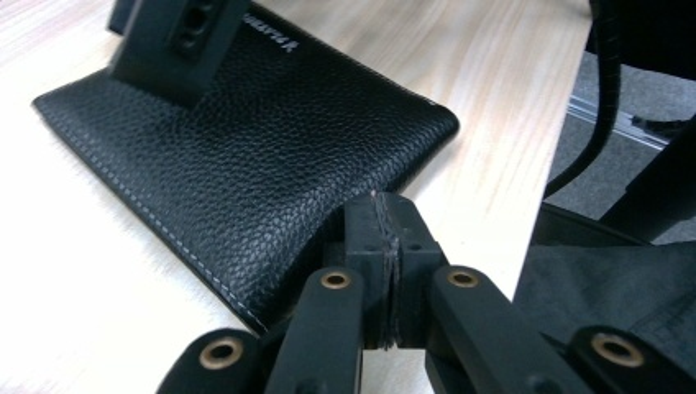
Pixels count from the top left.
Prompt: Give me the range from the camera to pixel (x=508, y=279). (Unit: cm)
Response: 11.9 centimeters

Prompt: I want to know how far pixel (x=624, y=210) is from pixel (x=434, y=32). (Unit: cm)
Response: 32.8 centimeters

Prompt: pixel (x=604, y=317) further from lens than pixel (x=324, y=45)
Write 1 for yes and 0 for no.
Response: 1

Prompt: What distance separates pixel (x=164, y=66) from the camera, in cm?
Response: 9.5 centimeters

Prompt: What's the depth of pixel (x=462, y=299) in this frame, in cm?
Response: 6.3 centimeters

Prompt: Estimate how far from the lens pixel (x=624, y=210) is. (Unit: cm)
Response: 37.4 centimeters

